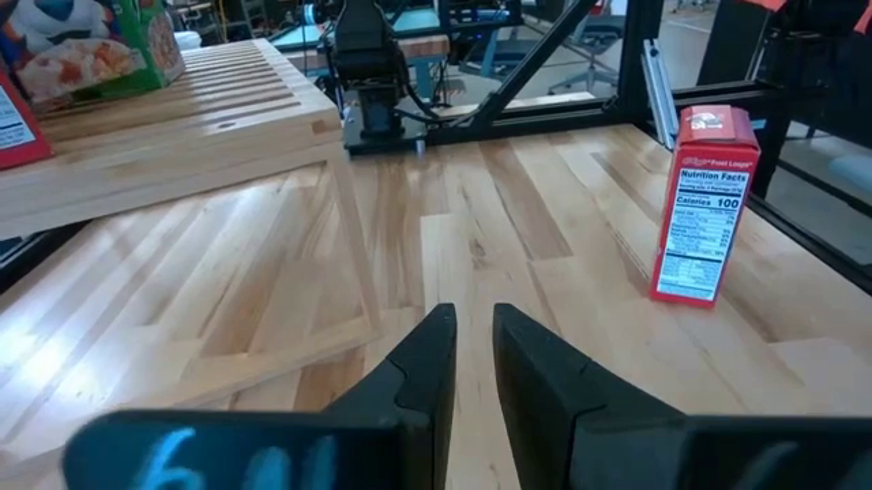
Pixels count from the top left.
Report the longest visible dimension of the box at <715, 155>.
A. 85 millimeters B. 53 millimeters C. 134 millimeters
C
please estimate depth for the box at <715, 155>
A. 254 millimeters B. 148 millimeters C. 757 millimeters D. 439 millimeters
A
